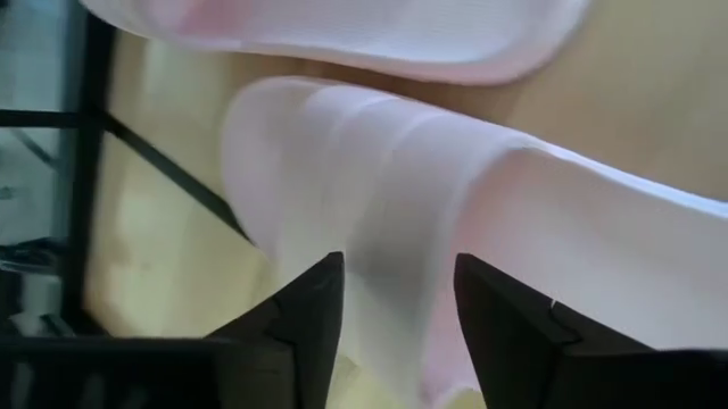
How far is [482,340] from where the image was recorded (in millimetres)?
85

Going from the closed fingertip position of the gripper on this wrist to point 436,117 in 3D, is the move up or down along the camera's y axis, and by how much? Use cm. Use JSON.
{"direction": "up", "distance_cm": 4.8}

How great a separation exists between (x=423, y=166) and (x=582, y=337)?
2.45 inches

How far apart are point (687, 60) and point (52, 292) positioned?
39.6cm

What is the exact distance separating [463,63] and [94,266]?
0.283 m

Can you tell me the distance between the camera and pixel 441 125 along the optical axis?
0.114 metres

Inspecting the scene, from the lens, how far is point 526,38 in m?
0.120

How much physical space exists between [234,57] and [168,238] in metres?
0.114

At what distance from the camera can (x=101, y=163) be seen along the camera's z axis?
0.793 ft

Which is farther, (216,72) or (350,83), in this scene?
(216,72)

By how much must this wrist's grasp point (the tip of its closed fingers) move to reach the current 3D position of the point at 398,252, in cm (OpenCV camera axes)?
(-0.1, -0.5, 0.2)

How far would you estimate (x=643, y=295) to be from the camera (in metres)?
0.118

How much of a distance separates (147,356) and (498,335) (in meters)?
0.066

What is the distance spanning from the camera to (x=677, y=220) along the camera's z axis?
0.368ft

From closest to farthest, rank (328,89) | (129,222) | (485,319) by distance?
(485,319) < (328,89) < (129,222)

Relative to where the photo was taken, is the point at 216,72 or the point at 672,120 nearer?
the point at 672,120

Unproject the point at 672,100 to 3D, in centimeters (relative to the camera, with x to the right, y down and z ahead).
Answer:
(9.1, -3.2, 10.9)

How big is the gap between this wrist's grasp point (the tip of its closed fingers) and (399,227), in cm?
1.3

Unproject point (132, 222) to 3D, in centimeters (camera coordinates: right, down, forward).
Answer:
(-15.0, 0.9, 23.4)

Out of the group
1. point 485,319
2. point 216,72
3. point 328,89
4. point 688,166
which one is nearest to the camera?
point 485,319

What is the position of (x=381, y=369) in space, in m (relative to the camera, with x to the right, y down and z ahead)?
(0.005, 0.055, 0.125)

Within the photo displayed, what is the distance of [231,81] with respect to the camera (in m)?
0.180

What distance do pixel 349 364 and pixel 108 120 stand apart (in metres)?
0.211

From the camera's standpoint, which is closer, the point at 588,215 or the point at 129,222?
the point at 588,215

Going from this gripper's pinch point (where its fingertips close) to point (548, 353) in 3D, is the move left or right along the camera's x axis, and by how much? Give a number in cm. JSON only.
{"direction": "right", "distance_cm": 1.9}

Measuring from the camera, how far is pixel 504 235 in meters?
0.135

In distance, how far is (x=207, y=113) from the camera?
0.624 feet
